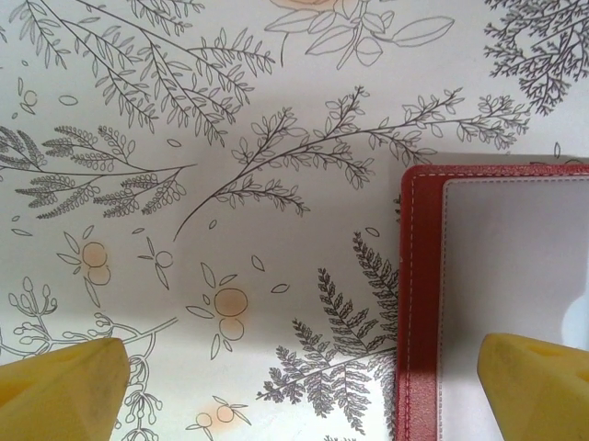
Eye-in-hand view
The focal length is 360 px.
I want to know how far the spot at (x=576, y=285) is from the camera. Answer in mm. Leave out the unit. 111
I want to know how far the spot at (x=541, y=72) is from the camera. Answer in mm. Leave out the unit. 117
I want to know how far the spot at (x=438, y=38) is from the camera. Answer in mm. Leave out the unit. 120
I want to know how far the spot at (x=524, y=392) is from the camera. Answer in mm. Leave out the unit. 77
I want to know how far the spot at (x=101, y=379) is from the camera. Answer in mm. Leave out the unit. 83
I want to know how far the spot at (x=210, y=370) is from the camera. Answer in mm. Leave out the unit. 136
